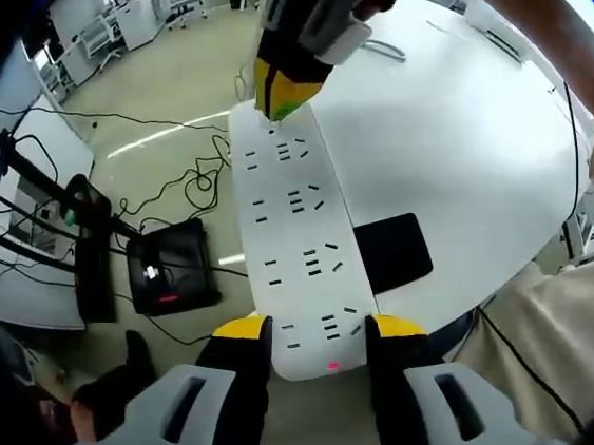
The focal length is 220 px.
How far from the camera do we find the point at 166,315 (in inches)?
31.98

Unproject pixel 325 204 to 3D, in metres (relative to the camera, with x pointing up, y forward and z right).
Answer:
(0.012, 0.147, 0.019)

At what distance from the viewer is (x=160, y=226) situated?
0.932 metres

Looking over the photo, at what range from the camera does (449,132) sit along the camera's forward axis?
0.631 feet

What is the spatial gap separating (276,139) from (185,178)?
1.021 metres

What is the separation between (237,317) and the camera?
826 millimetres

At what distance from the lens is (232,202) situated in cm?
96.7

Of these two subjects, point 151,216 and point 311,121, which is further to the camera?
point 151,216

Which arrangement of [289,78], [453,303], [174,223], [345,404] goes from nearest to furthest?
[289,78], [453,303], [345,404], [174,223]

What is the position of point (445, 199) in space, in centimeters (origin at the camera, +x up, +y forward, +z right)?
(1.9, 16.4, 13.2)

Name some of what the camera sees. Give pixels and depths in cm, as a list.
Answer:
- white table [461,139]: 19.0 cm
- black box [170,266]: 80.7 cm
- long white power strip [293,213]: 14.7 cm

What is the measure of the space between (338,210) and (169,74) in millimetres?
2102

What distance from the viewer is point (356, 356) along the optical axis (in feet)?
0.380

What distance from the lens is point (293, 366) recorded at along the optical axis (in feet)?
0.385

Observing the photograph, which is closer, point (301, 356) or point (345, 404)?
point (301, 356)

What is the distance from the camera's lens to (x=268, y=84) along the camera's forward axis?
0.135m

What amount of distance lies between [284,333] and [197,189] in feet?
3.312

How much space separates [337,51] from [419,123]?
0.496 feet
